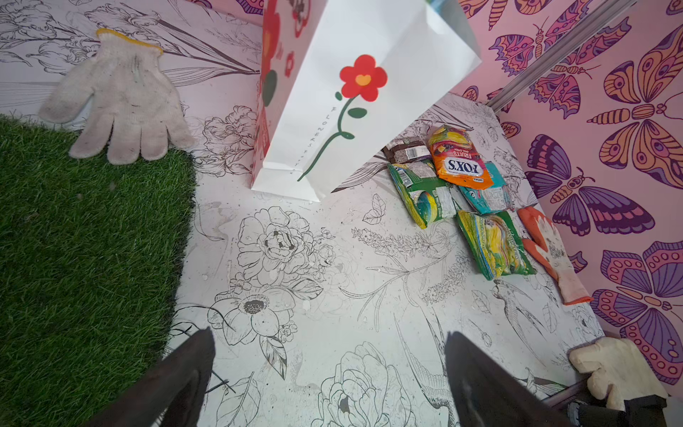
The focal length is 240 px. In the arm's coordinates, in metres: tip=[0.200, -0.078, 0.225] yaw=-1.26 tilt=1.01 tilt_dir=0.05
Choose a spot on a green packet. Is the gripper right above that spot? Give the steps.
Green packet: at (425, 191)
Going straight down, the gripper lands at: (250, 348)
Offset right in the image ≈ 0.279 m
Offset up in the image ≈ 0.240 m
Image right, in the arm's axes = (cos(yaw), sin(yaw)) = (cos(-1.26), sin(-1.26)) = (0.306, -0.952)
Image up, in the arm's axes = (-sin(yaw), cos(yaw)) = (0.952, 0.306)
Move = offset right · image right + offset up · image up = 0.279 · (0.306, -0.952) + 0.240 · (0.952, 0.306) = (0.314, -0.192) m
Goal = tip + move = (0.200, -0.078) + (0.314, -0.192) = (0.514, -0.270) m
Distance to move = √(0.314² + (-0.192)²) = 0.368 m
Lined up (within 0.02 m)? 0.368 ≥ 0.02, so no
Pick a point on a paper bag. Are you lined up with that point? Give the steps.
Paper bag: at (361, 63)
Going straight down, the gripper lands at: (250, 348)
Offset right in the image ≈ 0.025 m
Offset up in the image ≈ 0.173 m
Image right, in the arm's axes = (cos(yaw), sin(yaw)) = (cos(-1.26), sin(-1.26)) = (0.306, -0.952)
Image up, in the arm's axes = (-sin(yaw), cos(yaw)) = (0.952, 0.306)
Move = offset right · image right + offset up · image up = 0.025 · (0.306, -0.952) + 0.173 · (0.952, 0.306) = (0.172, 0.029) m
Goal = tip + move = (0.200, -0.078) + (0.172, 0.029) = (0.372, -0.049) m
Distance to move = √(0.172² + 0.029²) = 0.174 m
Lined up (within 0.02 m)? 0.174 ≥ 0.02, so no
